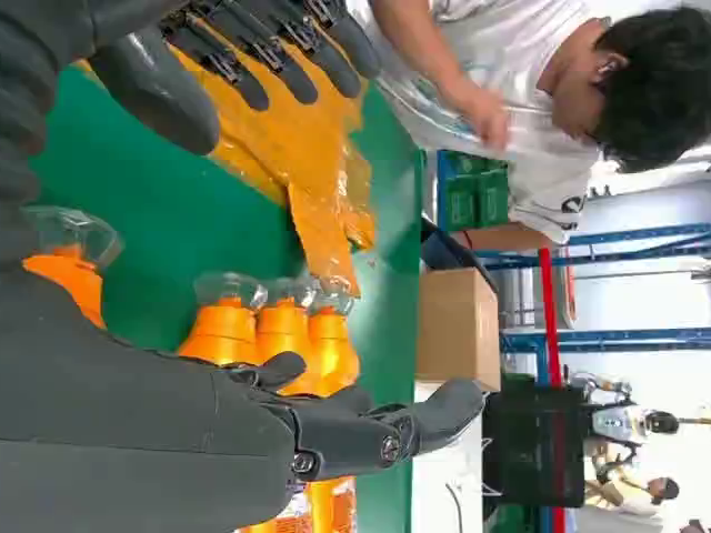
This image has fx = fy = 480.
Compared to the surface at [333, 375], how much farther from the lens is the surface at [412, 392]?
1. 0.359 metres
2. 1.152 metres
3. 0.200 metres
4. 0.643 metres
1
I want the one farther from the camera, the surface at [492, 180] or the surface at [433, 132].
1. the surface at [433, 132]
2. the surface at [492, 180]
2
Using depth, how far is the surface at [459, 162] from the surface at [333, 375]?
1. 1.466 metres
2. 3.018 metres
2
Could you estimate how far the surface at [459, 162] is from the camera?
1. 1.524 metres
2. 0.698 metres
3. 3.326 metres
3
